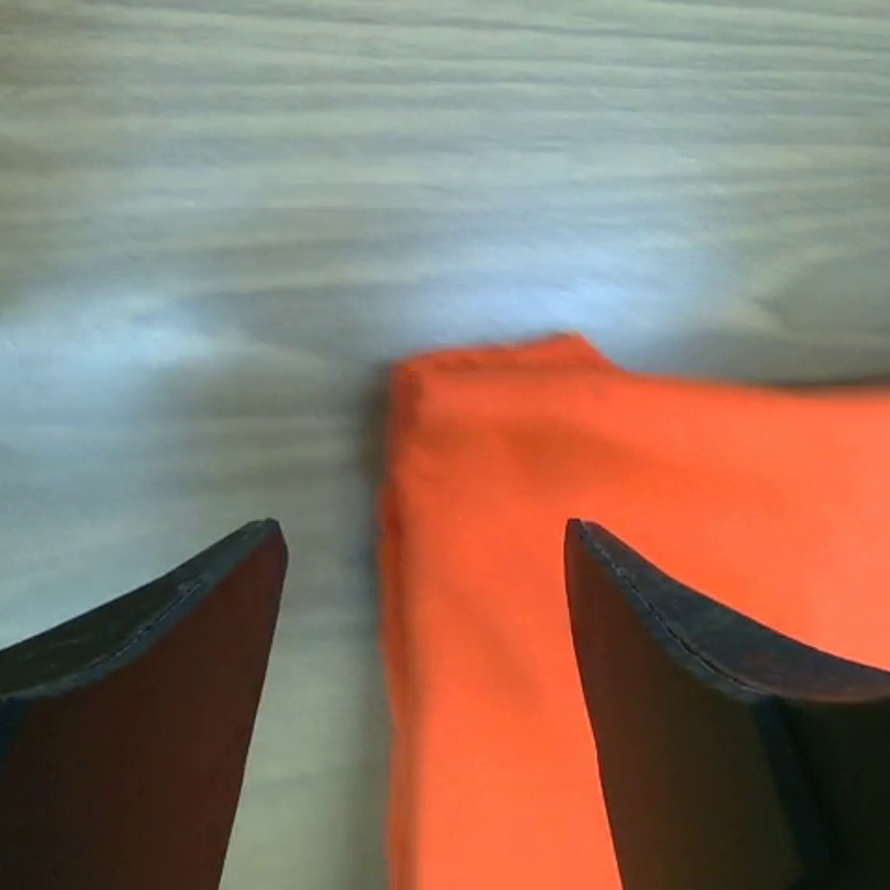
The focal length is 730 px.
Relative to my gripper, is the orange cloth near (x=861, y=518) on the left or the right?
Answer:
right
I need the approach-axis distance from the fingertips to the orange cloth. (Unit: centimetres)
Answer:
5.2
